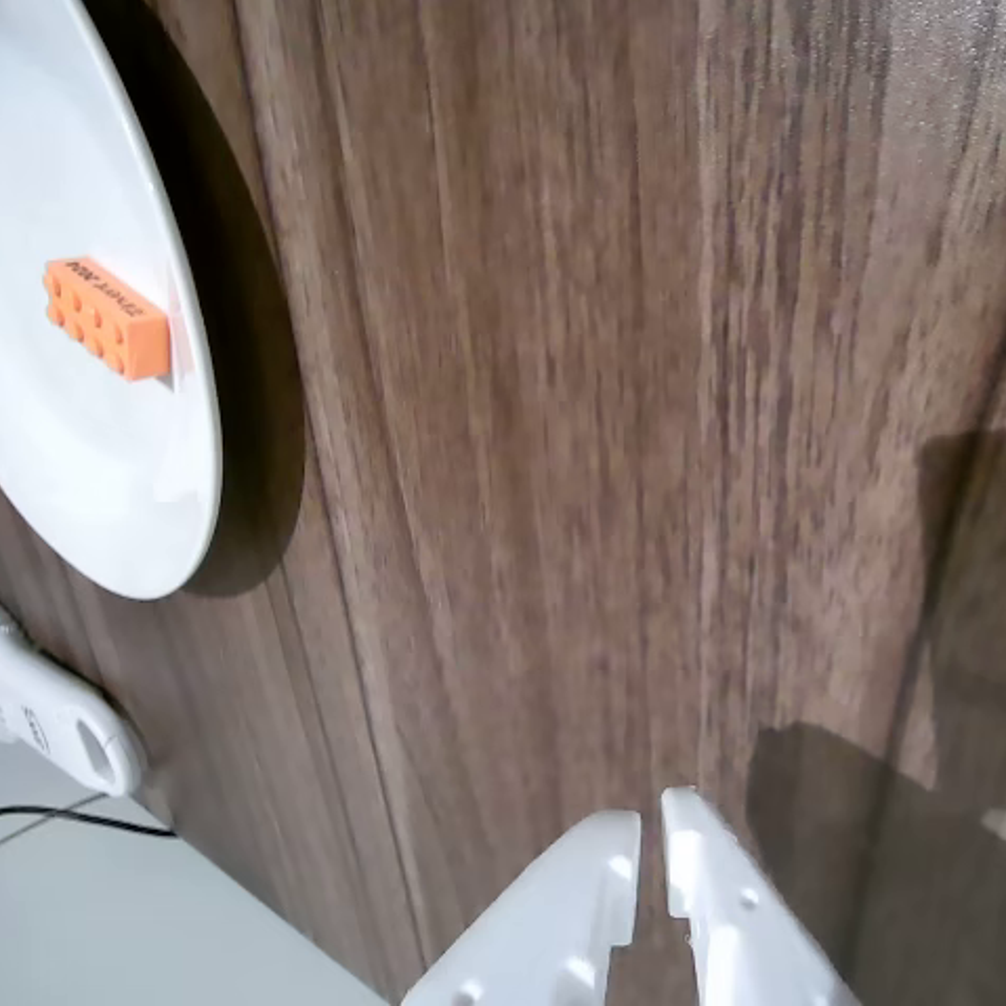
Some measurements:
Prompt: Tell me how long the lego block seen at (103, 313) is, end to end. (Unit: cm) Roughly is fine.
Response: That's around 4 centimeters.

